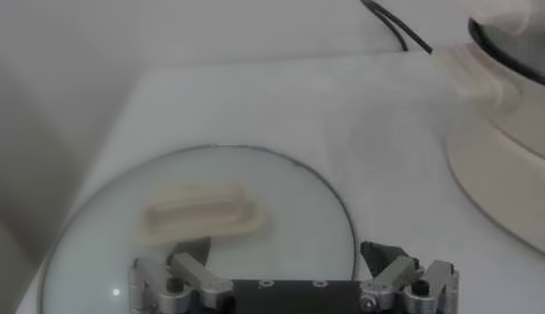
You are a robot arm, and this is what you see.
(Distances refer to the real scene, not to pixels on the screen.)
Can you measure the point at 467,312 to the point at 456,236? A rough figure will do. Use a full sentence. The distance from the point at 467,312 to the point at 456,236 is 75 millimetres.
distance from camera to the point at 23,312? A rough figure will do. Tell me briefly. The depth at the point at 23,312 is 311 millimetres.
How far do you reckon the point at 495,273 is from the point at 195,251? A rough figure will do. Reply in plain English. Straight-line distance, the point at 495,273 to the point at 195,251: 262 millimetres.
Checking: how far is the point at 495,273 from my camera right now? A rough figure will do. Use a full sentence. Along the camera's viewing axis, the point at 495,273 is 317 millimetres out.
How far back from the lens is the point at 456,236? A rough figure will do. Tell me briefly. The point at 456,236 sits 348 millimetres from the camera.
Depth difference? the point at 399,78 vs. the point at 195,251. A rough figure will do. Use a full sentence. With the point at 195,251 set to zero depth, the point at 399,78 sits at 367 millimetres.
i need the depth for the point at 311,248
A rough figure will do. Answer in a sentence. The distance between the camera and the point at 311,248 comes out to 339 millimetres.
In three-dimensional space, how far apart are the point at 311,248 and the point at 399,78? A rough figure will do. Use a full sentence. The vector from the point at 311,248 to the point at 399,78 has a length of 346 millimetres.
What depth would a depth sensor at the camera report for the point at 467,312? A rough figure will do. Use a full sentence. As far as I can tell, the point at 467,312 is 293 millimetres from the camera.
